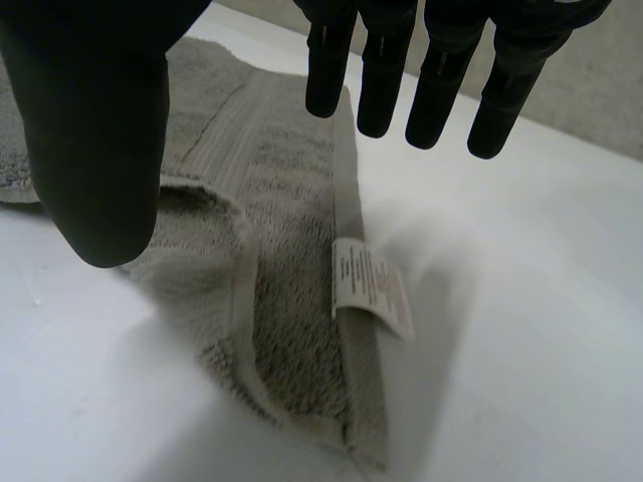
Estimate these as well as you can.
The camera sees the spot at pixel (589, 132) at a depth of 54.1 centimetres.
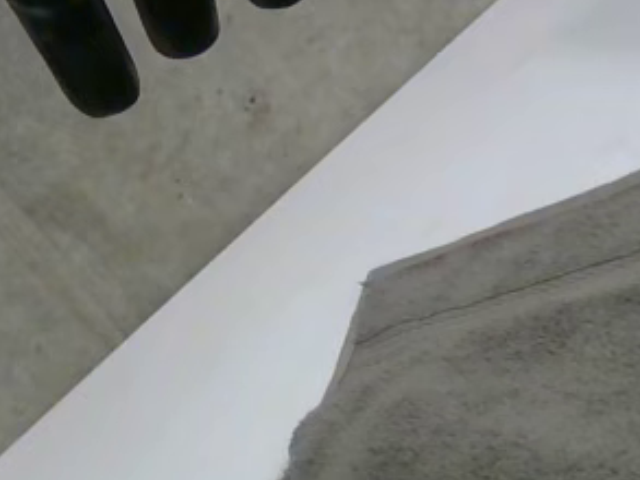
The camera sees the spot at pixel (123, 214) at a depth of 67.9 centimetres.
